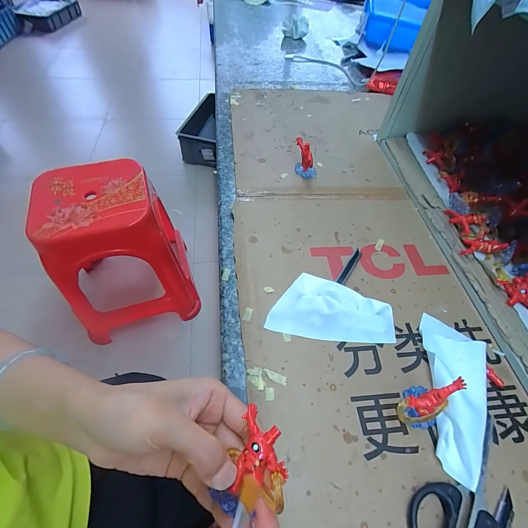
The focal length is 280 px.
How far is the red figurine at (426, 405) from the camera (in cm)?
24.2
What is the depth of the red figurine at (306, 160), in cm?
42.7
